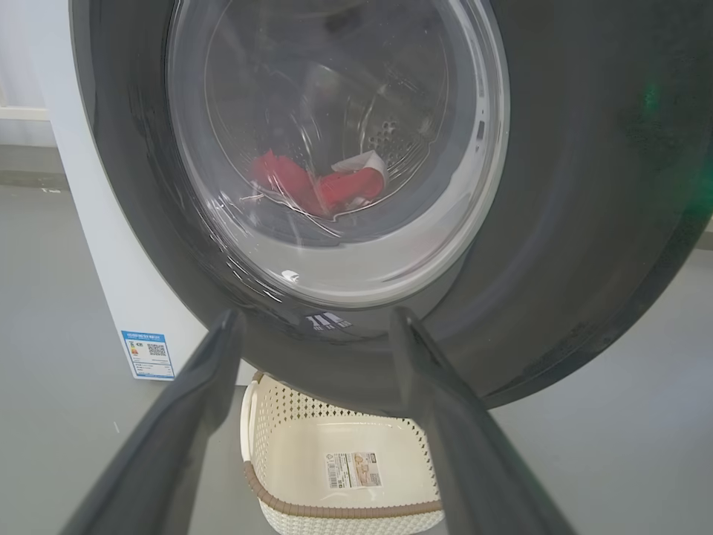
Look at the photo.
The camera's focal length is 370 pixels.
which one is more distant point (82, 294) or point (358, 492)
Point (82, 294)
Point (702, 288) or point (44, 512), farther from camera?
Point (702, 288)
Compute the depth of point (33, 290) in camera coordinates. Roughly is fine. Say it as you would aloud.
Seventy-five centimetres
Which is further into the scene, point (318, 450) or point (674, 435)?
Point (674, 435)
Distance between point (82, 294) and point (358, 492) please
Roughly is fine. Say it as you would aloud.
Seventy-one centimetres
